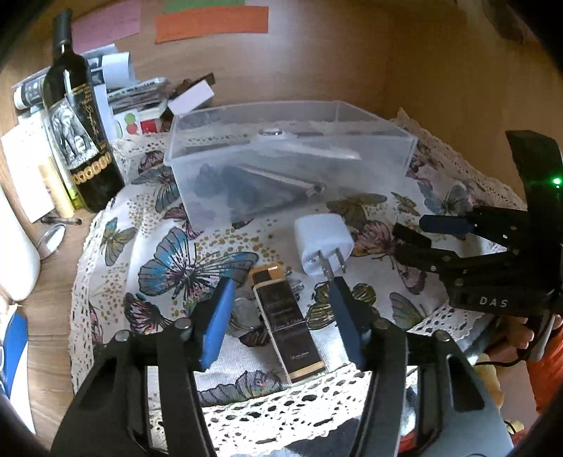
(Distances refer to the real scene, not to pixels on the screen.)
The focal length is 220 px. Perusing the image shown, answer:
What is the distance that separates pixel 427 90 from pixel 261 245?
47.2 cm

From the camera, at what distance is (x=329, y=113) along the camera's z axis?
30.7cm

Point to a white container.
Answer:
(14, 246)

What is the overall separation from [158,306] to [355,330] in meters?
0.128

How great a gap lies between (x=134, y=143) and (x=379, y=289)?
0.340 m

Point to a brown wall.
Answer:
[384, 53]

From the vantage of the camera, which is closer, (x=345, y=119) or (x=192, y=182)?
(x=192, y=182)

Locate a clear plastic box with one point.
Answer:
[282, 158]

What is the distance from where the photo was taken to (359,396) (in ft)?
0.292

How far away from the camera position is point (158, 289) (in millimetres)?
136

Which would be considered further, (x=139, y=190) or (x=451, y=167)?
(x=451, y=167)

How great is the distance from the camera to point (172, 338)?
0.209 ft

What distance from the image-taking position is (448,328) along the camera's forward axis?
0.113 metres

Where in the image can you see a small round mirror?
(53, 241)

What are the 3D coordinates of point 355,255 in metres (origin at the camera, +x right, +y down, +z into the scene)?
(0.060, 0.024, 0.170)

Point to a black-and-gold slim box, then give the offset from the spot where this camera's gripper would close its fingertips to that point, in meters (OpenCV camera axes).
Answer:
[285,320], offset (0.002, 0.019, -0.015)

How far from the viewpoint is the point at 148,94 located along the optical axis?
20.7 cm

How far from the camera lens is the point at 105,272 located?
0.136 meters

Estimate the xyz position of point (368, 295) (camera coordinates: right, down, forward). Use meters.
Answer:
(0.062, 0.049, 0.141)

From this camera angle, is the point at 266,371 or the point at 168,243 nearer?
the point at 266,371

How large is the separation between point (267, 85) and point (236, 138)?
14.6 cm

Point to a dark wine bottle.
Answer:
[77,120]

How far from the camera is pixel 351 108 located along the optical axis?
0.277 meters
